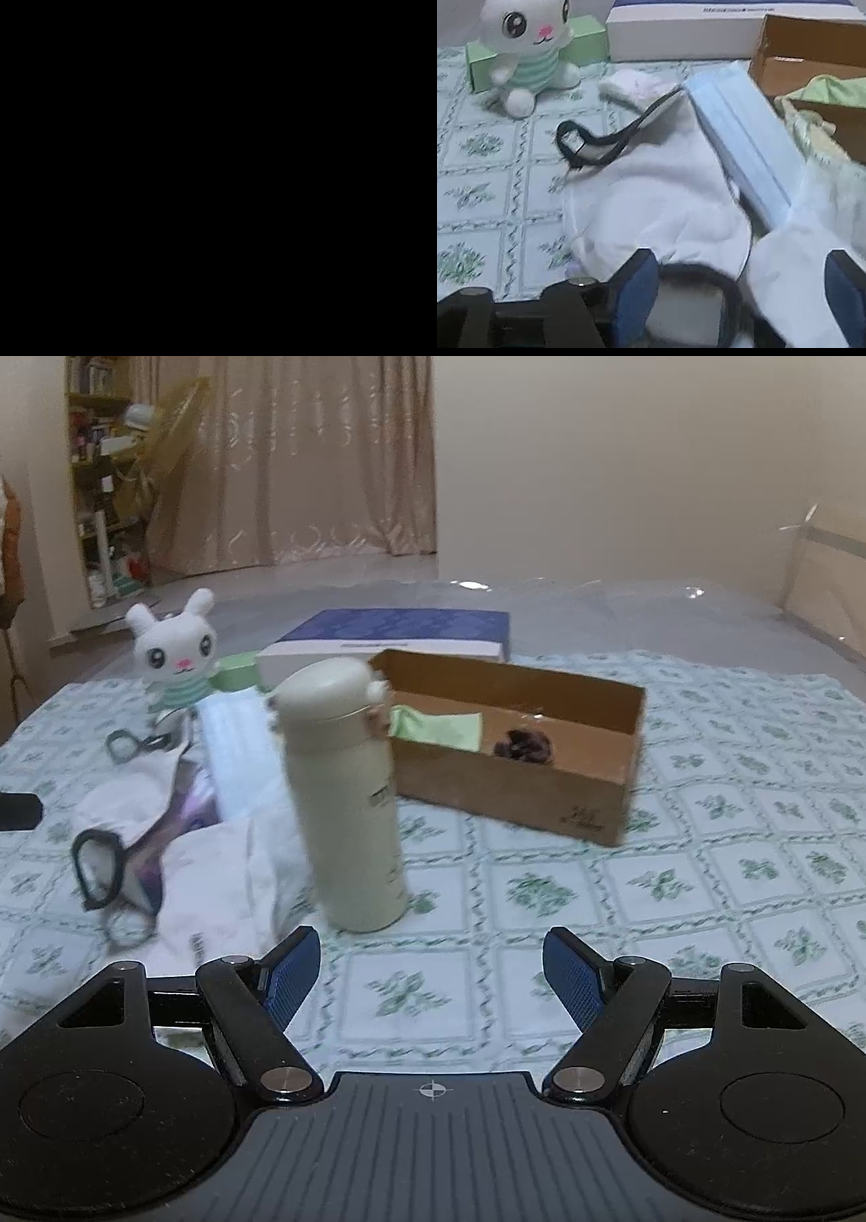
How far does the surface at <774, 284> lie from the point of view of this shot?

~29.5 centimetres

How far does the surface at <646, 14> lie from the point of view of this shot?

~63.4 centimetres

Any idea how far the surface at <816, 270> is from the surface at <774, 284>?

~3.0 centimetres

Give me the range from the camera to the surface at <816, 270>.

~30.0 centimetres

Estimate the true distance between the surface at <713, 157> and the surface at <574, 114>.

~27.4 centimetres

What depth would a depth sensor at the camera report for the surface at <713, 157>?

~32.1 centimetres

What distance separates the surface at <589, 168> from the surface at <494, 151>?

~20.1 centimetres

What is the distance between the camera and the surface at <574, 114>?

~55.6 centimetres

